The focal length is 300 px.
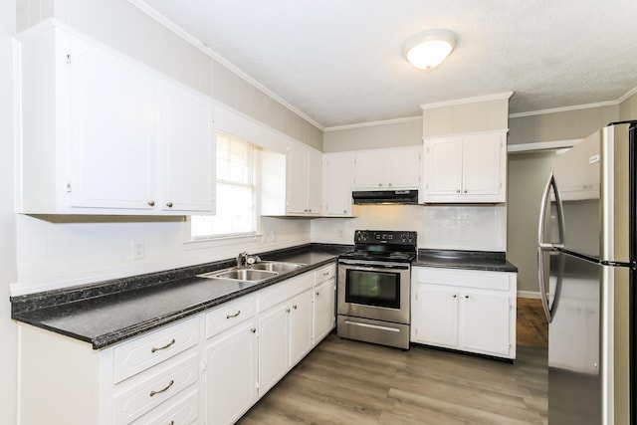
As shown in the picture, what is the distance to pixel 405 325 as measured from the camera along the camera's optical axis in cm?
316

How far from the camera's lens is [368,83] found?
8.84ft

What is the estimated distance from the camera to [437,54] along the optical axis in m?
2.07

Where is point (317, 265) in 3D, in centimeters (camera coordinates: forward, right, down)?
(297, -1, 52)

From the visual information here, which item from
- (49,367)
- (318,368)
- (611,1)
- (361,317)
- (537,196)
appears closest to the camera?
(49,367)

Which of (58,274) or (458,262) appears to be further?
(458,262)

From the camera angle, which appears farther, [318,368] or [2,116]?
[318,368]

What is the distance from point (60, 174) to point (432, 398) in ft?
9.11

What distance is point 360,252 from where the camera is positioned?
12.6 ft

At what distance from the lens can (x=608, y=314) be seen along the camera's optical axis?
3.77 ft

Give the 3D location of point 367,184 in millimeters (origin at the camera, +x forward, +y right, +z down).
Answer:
(3797, 619, -350)

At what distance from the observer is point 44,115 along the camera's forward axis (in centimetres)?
135

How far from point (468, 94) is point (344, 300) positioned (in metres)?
2.48

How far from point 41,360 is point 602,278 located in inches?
94.6

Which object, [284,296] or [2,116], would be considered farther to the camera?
[284,296]

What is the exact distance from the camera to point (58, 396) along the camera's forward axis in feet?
4.26

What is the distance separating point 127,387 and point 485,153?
3301mm

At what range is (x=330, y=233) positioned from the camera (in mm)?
4238

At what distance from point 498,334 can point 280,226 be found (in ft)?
8.19

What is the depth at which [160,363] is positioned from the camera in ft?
4.60

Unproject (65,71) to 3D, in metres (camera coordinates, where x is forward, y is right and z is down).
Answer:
(1.32, -1.11, -0.62)

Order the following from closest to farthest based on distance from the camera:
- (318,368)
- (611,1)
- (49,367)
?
(49,367)
(611,1)
(318,368)

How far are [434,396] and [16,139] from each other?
3.12 m
